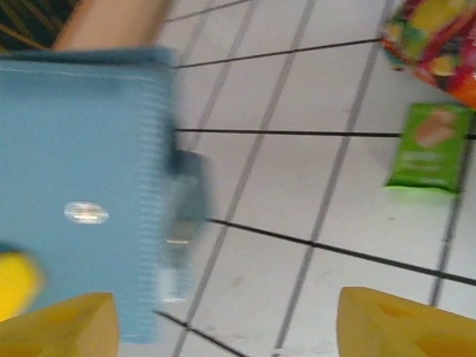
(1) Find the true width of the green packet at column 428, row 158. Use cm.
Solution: 4.3
